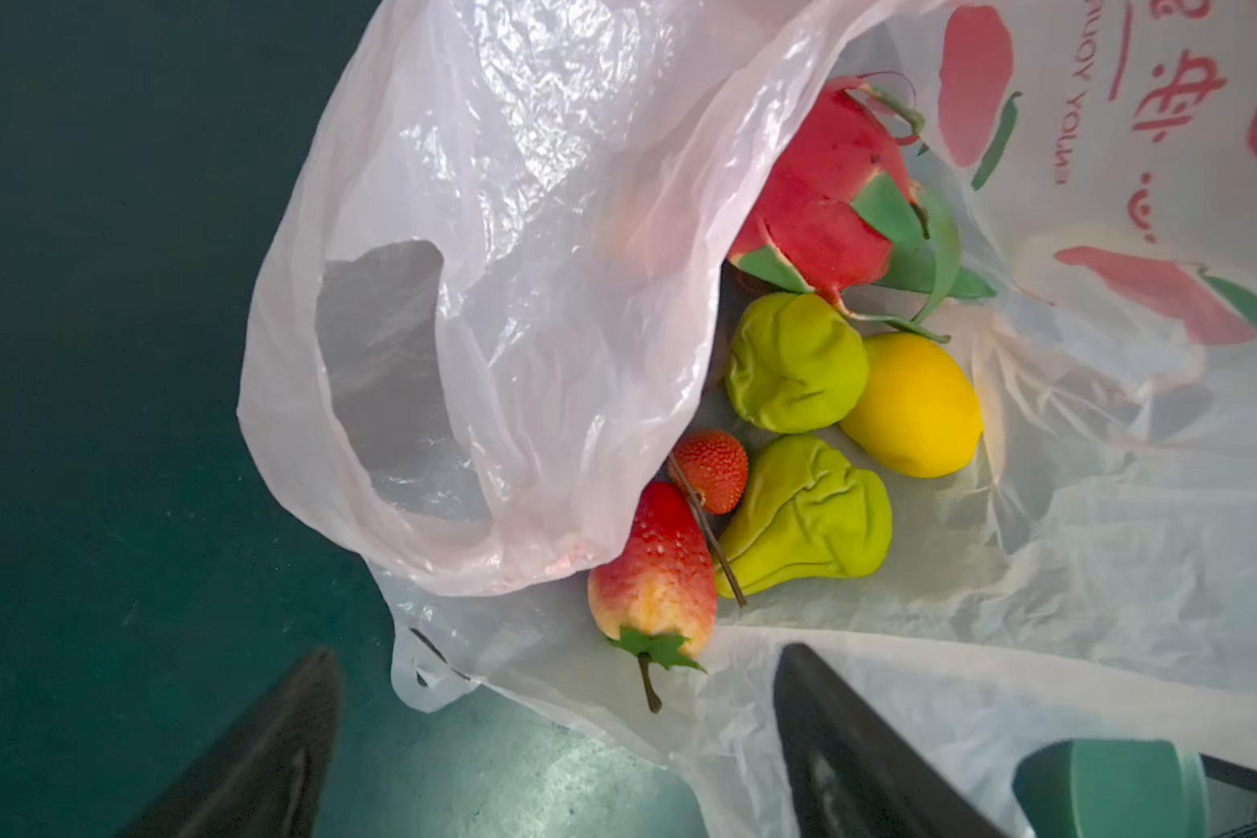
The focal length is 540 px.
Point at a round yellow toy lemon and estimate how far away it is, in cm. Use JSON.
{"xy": [914, 421], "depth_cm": 27.5}
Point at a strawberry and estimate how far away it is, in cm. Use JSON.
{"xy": [653, 598], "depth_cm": 21.2}
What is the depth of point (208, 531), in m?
0.210
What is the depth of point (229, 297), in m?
0.227
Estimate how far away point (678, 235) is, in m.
0.126
